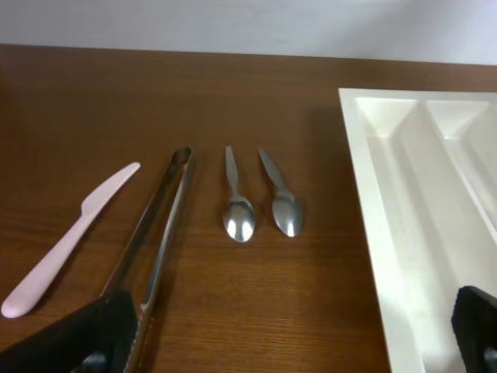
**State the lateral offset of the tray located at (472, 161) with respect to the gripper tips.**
right: 199 millimetres

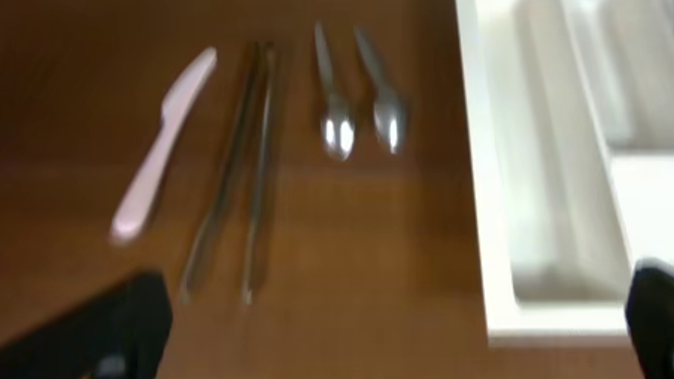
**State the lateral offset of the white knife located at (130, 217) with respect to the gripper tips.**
left: 197 millimetres

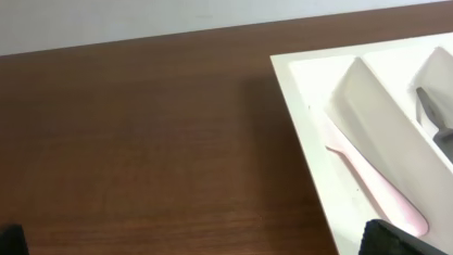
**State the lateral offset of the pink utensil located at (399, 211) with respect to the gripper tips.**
right: 157 millimetres

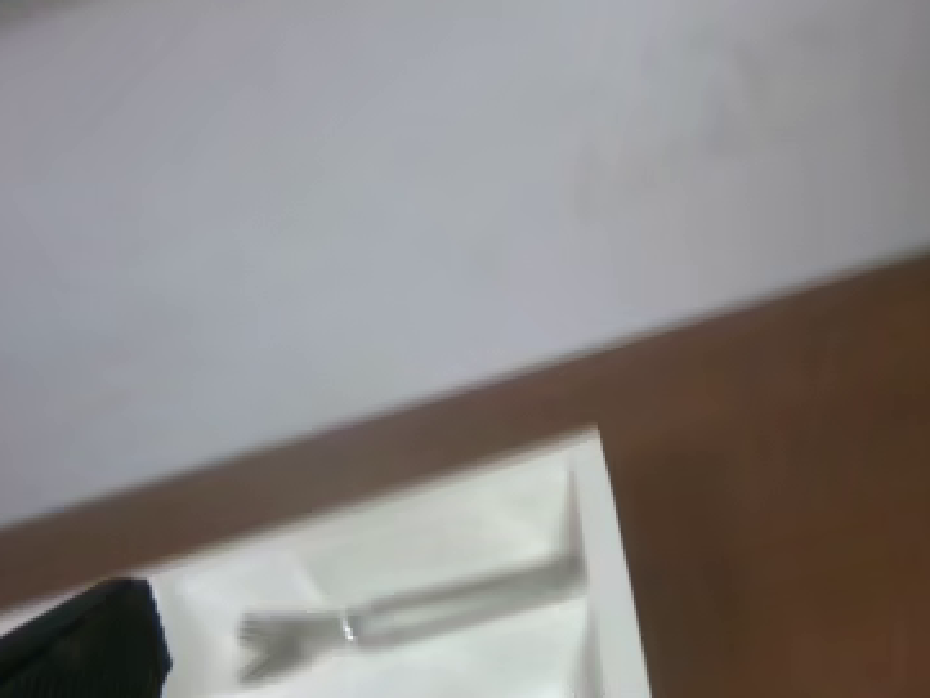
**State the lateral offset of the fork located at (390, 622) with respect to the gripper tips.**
left: 90 millimetres

